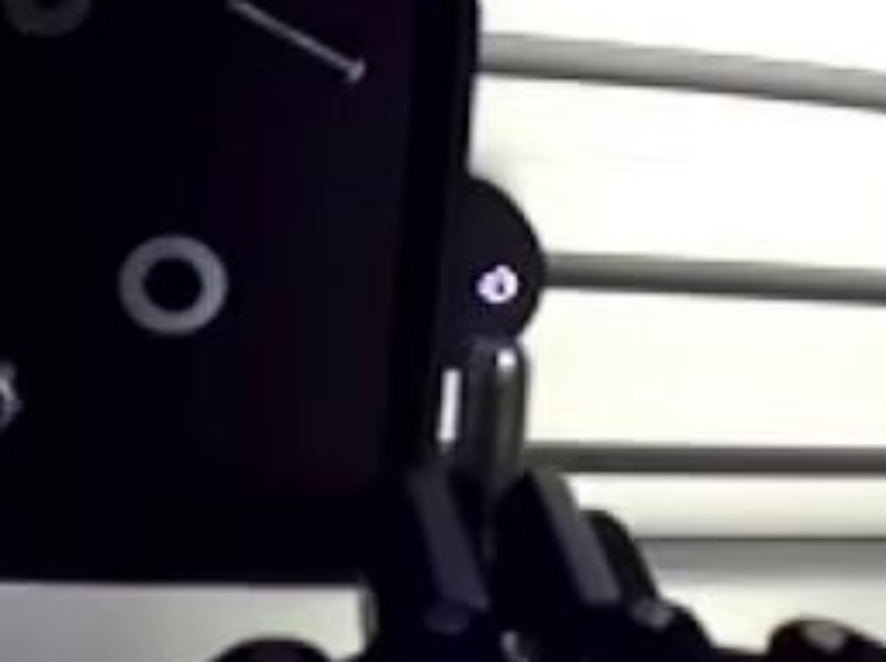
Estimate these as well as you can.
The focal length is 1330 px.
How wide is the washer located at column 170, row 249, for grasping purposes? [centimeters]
Somewhere near 2.4 centimeters.
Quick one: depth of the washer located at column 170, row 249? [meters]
Close to 0.290 meters.
